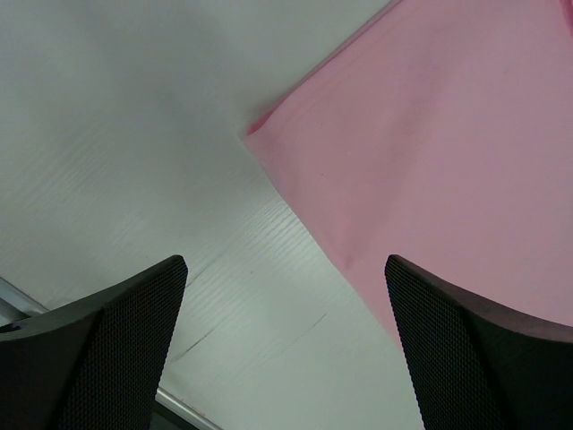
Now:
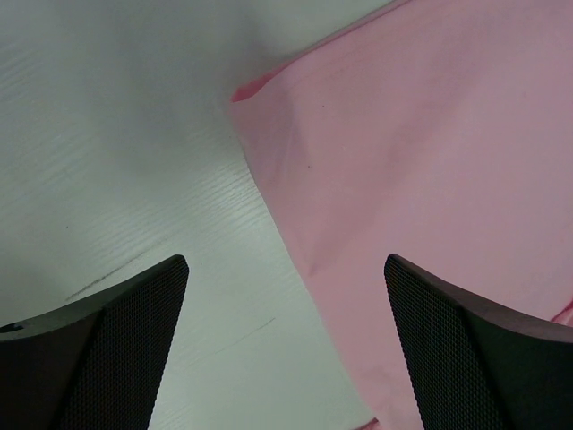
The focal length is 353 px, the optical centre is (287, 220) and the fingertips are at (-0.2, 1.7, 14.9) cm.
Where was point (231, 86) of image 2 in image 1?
[246, 124]
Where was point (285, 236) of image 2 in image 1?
[316, 237]
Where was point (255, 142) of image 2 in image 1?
[272, 163]
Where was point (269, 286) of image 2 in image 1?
[314, 284]
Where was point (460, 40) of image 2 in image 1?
[429, 40]
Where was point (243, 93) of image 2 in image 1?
[255, 127]
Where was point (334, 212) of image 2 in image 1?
[353, 209]
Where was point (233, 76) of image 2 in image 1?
[245, 116]
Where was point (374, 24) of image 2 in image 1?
[350, 48]
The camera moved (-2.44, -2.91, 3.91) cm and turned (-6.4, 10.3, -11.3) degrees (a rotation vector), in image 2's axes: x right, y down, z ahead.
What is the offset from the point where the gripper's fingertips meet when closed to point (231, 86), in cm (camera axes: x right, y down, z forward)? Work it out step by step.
Match in image 1: (246, 124)
Lens distortion: small
Without the rotation = (246, 124) rotated by (6.4, -10.3, 11.3) degrees = (203, 63)
Parallax in x = 203 - 231 = -28 px
Pixels from centre = 203 - 287 = -84 px
Depth = (focal length · move right - pixels from centre · move ahead) / parallax = (353 · (-2.44) - (-84) · 3.91) / (-28) = (-861.32 - (-328.44)) / (-28) = -532.88 / (-28) = 19.0 cm
Right of the camera = (x - centre x) · depth / focal length = (231 - 287) · 19.0 / 353 = -3.0 cm
Down from the camera = (y - centre y) · depth / focal length = (86 - 220) · 19.0 / 353 = -7.2 cm
Offset = (right, down, depth) - fingertips = (-3.0, -7.2, 19.0) - (-0.2, 1.7, 14.9) = (-2.8, -8.9, 4.1) cm
Is that point where the fingertips would close? no
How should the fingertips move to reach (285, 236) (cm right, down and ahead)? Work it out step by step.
Match in image 1: (316, 237)
Lens distortion: small
Without the rotation = (316, 237) rotated by (6.4, -10.3, 11.3) degrees = (253, 197)
Parallax in y = 197 - 236 = -39 px
Pixels from centre = 197 - 220 = -23 px
Depth = (focal length · move down - pixels from centre · move ahead) / parallax = (353 · (-2.91) - (-23) · 3.91) / (-39) = (-1027.23 - (-89.93)) / (-39) = -937.3 / (-39) = 24.0 cm
Right of the camera = (x - centre x) · depth / focal length = (285 - 287) · 24.0 / 353 = -0.1 cm
Down from the camera = (y - centre y) · depth / focal length = (236 - 220) · 24.0 / 353 = 1.1 cm
Offset = (right, down, depth) - fingertips = (-0.1, 1.1, 24.0) - (-0.2, 1.7, 14.9) = (0.1, -0.6, 9.1) cm
Is that point where the fingertips would close? no
